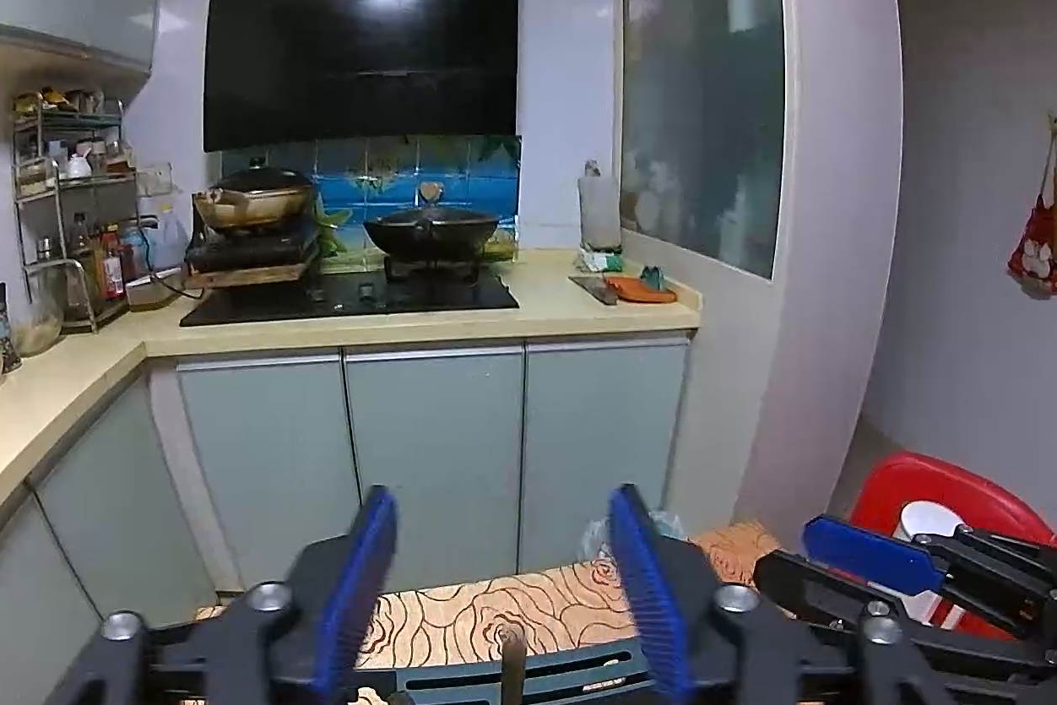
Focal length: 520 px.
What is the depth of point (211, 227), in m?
1.07
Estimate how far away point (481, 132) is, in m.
1.28
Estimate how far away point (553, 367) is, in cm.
107.7
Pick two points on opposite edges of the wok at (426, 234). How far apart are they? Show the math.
True span ≈ 28.2 cm
Edges: (368, 234), (491, 234)
Span in the image = 491 - 368 = 123 px
